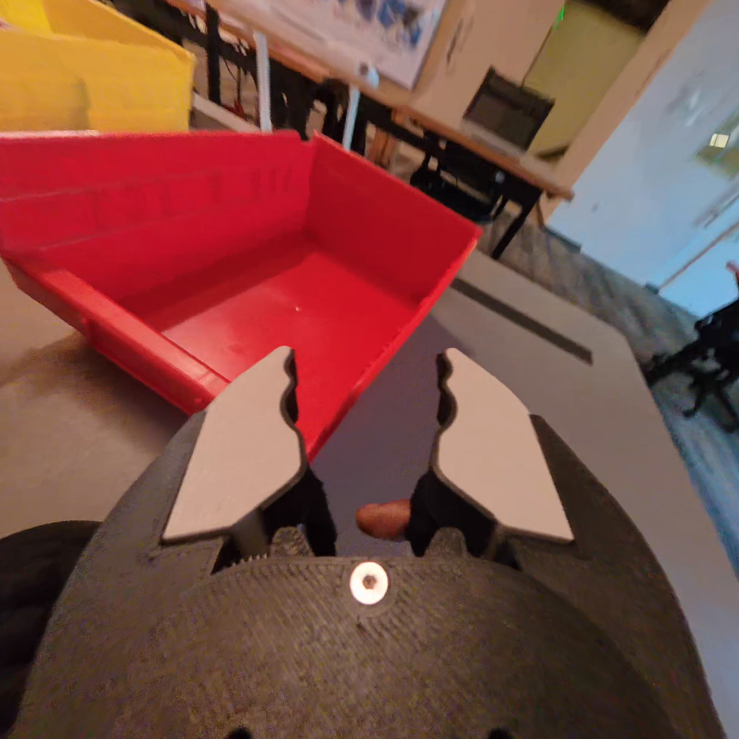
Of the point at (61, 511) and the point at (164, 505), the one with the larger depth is the point at (61, 511).
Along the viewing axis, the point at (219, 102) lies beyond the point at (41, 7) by one thousand two millimetres.
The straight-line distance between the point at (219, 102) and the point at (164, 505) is one thousand eight hundred eighty-six millimetres.
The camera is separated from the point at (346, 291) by three hundred forty-eight millimetres.
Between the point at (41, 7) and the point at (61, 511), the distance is five hundred ninety-seven millimetres.
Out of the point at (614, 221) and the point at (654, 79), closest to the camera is the point at (654, 79).
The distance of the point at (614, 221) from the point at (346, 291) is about four thousand seven hundred seventy-two millimetres.
